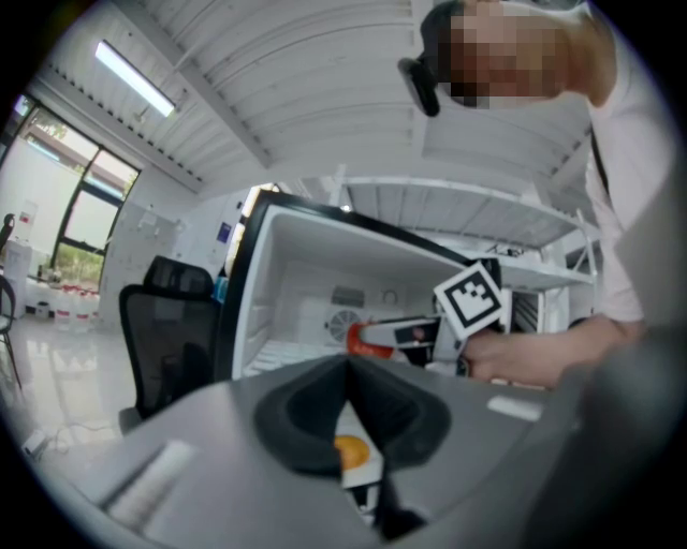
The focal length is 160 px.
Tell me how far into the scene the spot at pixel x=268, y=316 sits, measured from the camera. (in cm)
Estimated at 27.6 cm.
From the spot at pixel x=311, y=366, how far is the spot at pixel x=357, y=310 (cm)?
The distance is about 32.6 cm.
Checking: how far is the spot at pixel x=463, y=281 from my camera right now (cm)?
Approximately 16.3 cm.
